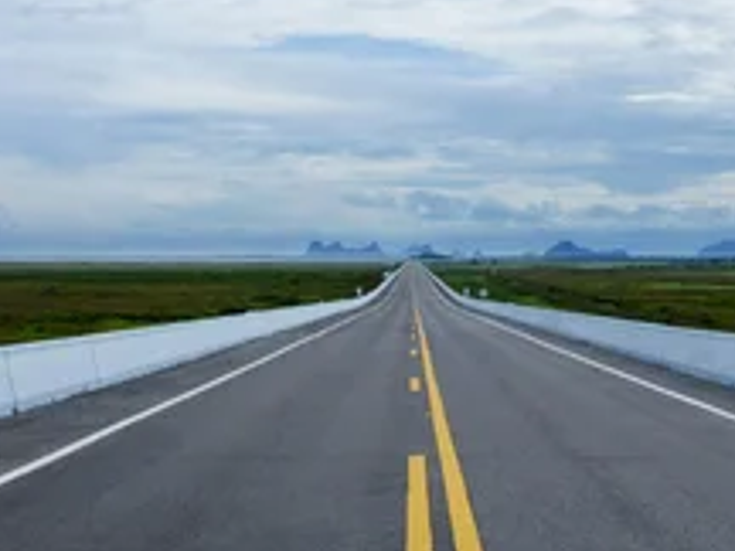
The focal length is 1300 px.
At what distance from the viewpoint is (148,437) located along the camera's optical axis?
46.4 ft

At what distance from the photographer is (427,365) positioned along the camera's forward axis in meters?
26.2

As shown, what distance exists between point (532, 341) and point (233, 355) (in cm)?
1006

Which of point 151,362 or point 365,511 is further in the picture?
point 151,362

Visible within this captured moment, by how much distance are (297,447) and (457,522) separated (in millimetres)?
4429

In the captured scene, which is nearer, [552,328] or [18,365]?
[18,365]

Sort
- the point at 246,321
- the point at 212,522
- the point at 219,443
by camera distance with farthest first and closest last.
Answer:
the point at 246,321 > the point at 219,443 > the point at 212,522

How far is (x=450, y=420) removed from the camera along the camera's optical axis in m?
15.9

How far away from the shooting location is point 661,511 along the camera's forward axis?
936 cm

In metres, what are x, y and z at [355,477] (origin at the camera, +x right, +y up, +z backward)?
(-0.10, -1.73, -11.15)

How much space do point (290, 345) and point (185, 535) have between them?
26.1 meters

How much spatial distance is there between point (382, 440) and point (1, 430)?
179 inches

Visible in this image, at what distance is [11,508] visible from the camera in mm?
9740

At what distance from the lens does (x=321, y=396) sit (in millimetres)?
19169

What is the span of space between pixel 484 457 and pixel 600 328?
23.4 m

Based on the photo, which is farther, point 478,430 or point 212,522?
point 478,430

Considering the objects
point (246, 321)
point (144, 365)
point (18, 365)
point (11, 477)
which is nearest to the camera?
point (11, 477)

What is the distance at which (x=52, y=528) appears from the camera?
29.3 ft

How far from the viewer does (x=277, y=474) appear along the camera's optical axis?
11370 mm

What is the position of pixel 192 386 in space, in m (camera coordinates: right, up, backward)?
(-2.83, -1.80, -21.21)

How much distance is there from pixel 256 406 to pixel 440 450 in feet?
16.7

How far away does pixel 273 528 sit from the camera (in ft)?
29.0

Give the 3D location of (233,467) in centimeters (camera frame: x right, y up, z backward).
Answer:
(-120, -173, -1177)
